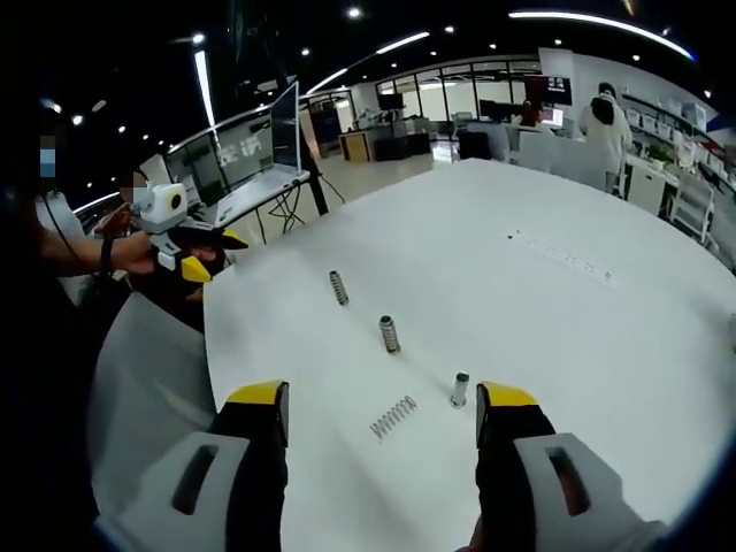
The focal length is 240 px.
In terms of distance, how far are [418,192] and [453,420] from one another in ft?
2.136

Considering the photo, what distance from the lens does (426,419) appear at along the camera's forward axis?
218 millimetres

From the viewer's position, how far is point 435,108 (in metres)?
4.626

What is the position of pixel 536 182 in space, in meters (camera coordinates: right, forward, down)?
(0.552, 0.674, -0.348)

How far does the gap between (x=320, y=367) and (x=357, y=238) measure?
32.3 cm

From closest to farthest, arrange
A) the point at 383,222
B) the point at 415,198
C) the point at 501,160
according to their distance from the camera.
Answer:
1. the point at 383,222
2. the point at 415,198
3. the point at 501,160

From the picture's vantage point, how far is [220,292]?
48.7cm

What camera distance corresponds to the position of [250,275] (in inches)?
20.27

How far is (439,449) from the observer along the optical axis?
18.9 centimetres

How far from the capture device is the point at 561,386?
0.650 feet

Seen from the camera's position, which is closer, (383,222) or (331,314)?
(331,314)

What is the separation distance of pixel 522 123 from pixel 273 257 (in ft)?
7.454

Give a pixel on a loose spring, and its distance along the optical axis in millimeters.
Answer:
(391, 418), 225 millimeters

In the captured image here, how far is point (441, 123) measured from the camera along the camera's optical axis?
454.3cm

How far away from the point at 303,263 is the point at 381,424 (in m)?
0.374

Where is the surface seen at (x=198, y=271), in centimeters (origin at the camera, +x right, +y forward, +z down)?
(-22.4, 24.3, -1.2)

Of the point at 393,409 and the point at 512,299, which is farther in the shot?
the point at 512,299

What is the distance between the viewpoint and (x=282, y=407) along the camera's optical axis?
3.14 inches
